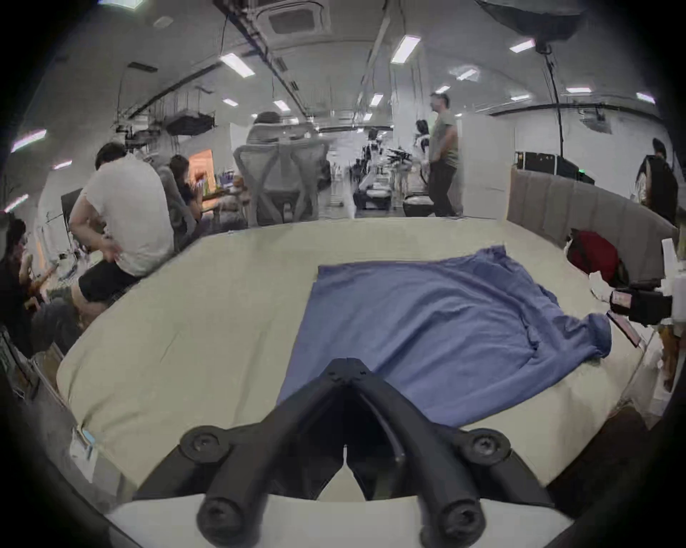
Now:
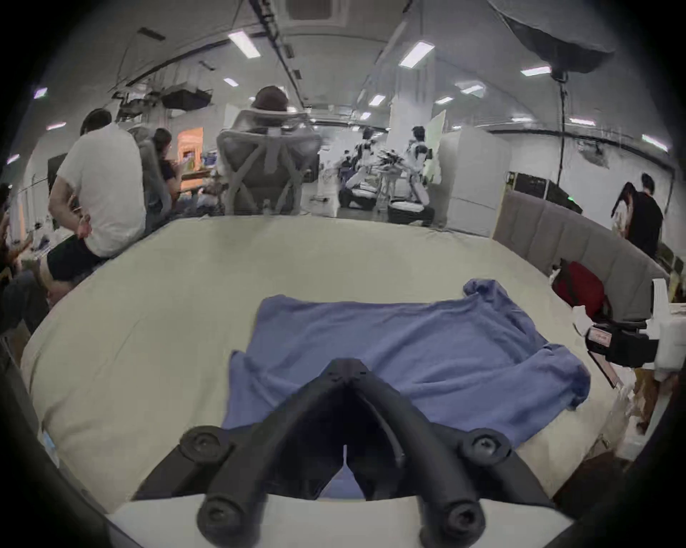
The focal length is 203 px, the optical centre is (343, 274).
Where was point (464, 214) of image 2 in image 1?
[477, 200]
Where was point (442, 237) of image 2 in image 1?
[457, 224]
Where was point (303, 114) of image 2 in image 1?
[307, 123]
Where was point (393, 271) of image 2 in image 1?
[412, 258]
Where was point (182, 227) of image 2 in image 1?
[209, 243]
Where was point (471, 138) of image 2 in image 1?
[472, 124]
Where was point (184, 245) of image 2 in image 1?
[215, 258]
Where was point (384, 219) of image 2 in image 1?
[401, 215]
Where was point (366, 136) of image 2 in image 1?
[371, 137]
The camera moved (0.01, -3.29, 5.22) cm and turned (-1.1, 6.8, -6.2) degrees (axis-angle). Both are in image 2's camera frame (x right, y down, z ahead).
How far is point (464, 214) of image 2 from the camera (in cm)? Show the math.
Match in image 1: (477, 200)
Lens distortion: too large to triangulate
Depth by eye ≈ 277.1 cm
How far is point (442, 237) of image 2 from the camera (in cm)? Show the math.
Match in image 1: (457, 224)
Lens distortion: too large to triangulate
Depth by eye ≈ 93.9 cm
